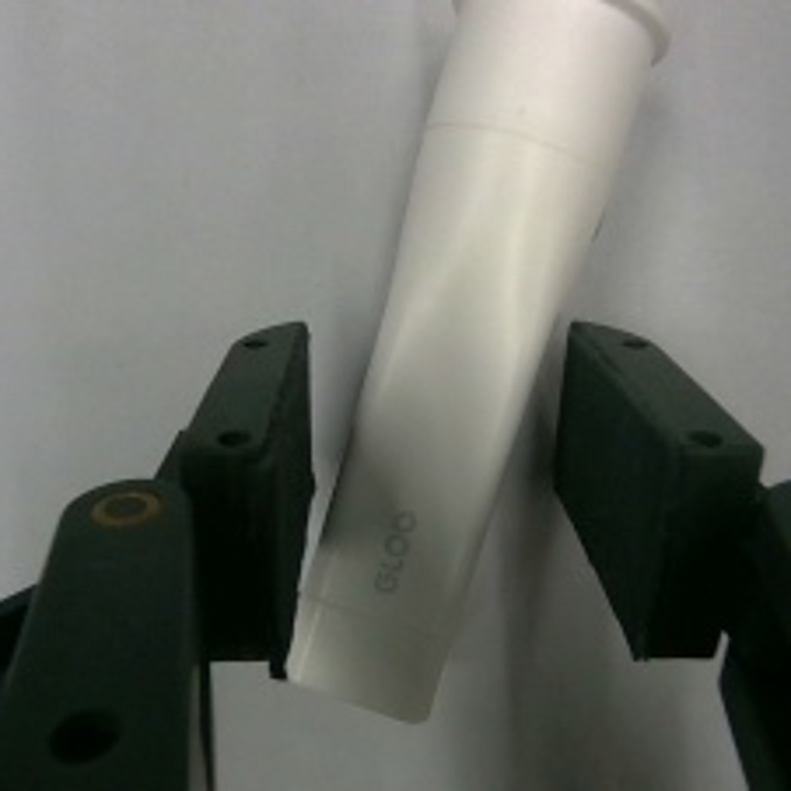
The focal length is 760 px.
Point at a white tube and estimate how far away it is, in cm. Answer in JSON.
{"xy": [551, 61], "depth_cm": 8.4}
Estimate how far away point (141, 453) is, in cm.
12.0
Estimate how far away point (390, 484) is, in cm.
9.5
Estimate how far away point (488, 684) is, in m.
0.115
